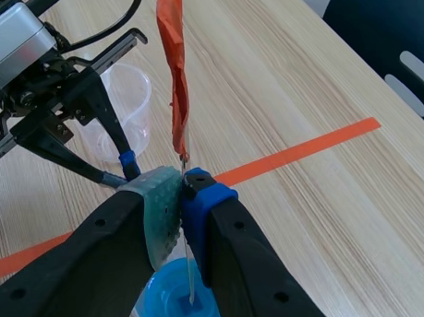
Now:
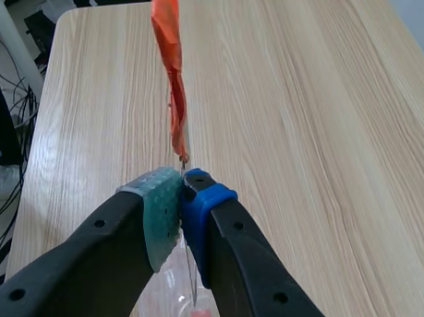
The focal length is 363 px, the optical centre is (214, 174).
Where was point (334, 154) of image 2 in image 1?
[197, 22]
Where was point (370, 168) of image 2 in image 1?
[226, 26]
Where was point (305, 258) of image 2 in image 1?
[191, 89]
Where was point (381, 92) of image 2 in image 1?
out of view
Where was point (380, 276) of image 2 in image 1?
[247, 87]
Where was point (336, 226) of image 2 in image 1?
[209, 65]
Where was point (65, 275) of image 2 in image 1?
on the gripper
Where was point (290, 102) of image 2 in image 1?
out of view
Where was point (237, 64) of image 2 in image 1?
out of view
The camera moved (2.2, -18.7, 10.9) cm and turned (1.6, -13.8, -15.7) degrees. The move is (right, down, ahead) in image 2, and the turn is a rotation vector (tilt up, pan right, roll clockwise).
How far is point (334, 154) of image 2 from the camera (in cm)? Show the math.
Match in image 1: (197, 22)
Lens distortion: small
With the camera's turn undone = (197, 22) rotated by (-1.6, 13.8, 15.7) degrees = (326, 42)
Parallax in y = 42 - 154 = -112 px
Pixels from centre = 42 - 174 = -132 px
Depth = (focal length * move down - pixels from centre * move ahead) / parallax = (363 * (-18.7) - (-132) * 10.9) / (-112) = (-6788.1 - (-1438.8)) / (-112) = -5349.3 / (-112) = 47.8 cm
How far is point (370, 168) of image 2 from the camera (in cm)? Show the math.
Match in image 1: (226, 26)
Lens distortion: small
With the camera's turn undone = (226, 26) rotated by (-1.6, 13.8, 15.7) degrees = (355, 52)
Parallax in y = 52 - 168 = -116 px
Pixels from centre = 52 - 174 = -122 px
Depth = (focal length * move down - pixels from centre * move ahead) / parallax = (363 * (-18.7) - (-122) * 10.9) / (-116) = (-6788.1 - (-1329.8)) / (-116) = -5458.3 / (-116) = 47.1 cm
